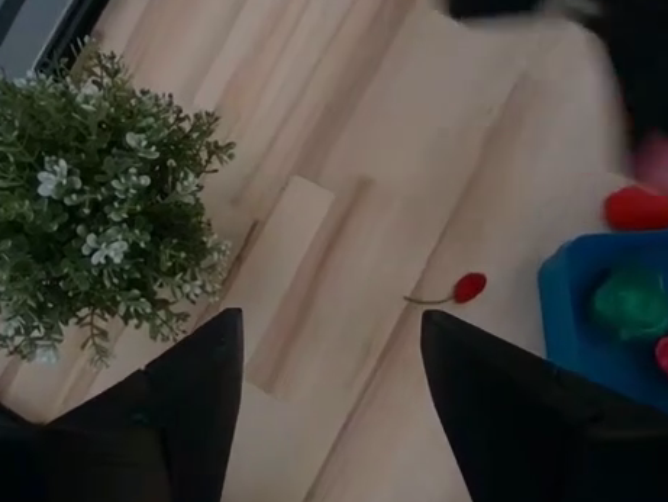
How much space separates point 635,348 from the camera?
378 millimetres

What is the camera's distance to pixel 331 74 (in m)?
0.422

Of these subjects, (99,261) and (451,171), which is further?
(451,171)

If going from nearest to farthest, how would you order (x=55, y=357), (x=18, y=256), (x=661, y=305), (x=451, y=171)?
(x=18, y=256) < (x=55, y=357) < (x=661, y=305) < (x=451, y=171)

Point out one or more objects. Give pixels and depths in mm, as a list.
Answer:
- plant [61,205]: 219 mm

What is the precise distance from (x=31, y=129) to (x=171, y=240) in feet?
0.295

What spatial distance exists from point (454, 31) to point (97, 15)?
0.342m

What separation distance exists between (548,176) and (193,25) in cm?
34.7

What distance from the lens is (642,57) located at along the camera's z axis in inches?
7.60

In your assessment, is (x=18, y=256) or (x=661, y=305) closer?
(x=18, y=256)

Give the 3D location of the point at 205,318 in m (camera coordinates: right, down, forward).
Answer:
(-0.113, 0.059, 0.401)

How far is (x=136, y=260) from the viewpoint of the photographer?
24.8 cm

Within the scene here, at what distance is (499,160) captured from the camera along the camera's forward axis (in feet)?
1.329

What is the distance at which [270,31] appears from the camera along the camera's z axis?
0.432m

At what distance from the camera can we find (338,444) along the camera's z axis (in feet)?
1.260

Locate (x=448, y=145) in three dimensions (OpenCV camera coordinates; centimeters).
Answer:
(9.6, -8.9, 40.9)

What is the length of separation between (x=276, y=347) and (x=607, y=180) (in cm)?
30.3

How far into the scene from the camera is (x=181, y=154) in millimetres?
277
